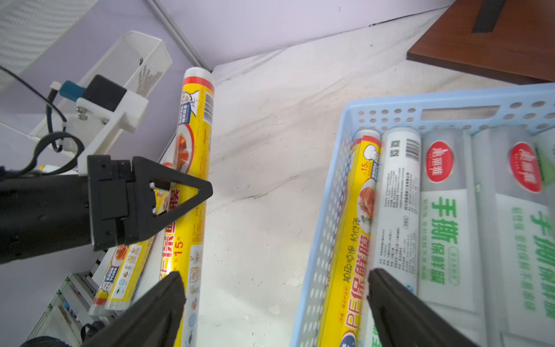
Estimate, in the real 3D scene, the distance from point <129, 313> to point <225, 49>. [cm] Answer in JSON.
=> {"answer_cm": 75.4}
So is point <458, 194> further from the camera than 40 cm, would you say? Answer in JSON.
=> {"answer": false}
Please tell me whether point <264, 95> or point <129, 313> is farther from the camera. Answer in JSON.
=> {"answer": "point <264, 95>"}
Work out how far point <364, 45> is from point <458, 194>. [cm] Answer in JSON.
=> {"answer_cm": 37.6}
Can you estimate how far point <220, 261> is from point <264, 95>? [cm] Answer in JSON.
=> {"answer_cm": 38.8}
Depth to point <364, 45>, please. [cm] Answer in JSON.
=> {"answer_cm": 44.5}
